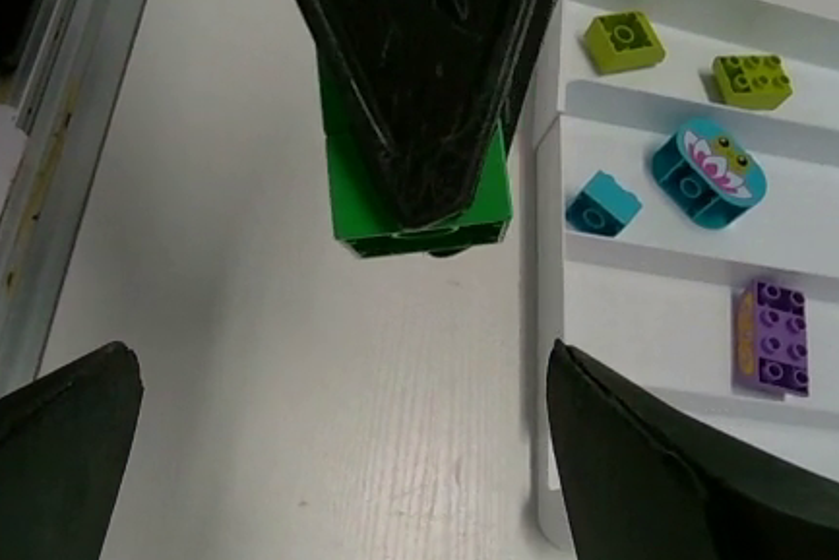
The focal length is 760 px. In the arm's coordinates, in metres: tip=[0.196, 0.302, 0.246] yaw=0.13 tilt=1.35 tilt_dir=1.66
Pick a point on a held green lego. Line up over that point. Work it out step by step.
Held green lego: pixel (363, 204)
Where the gripper would land: (258, 528)
Gap right in the picture ≈ -0.001 m
Gap up in the picture ≈ 0.021 m
Picture right, in the arm's axes = (cos(yaw), sin(yaw)) = (cos(0.13), sin(0.13)) = (0.992, 0.130)
Picture up, in the arm's axes = (-sin(yaw), cos(yaw)) = (-0.130, 0.992)
Move = gap right × picture right + gap up × picture up = -0.001 × (0.992, 0.130) + 0.021 × (-0.130, 0.992) = (-0.004, 0.021) m
New position = tip + move = (0.196, 0.302) + (-0.004, 0.021) = (0.192, 0.323) m
Length of the move = √((-0.004)² + 0.021²) = 0.021 m
Lined up to begin with (within 0.02 m)? 0.021 ≥ 0.02, so no
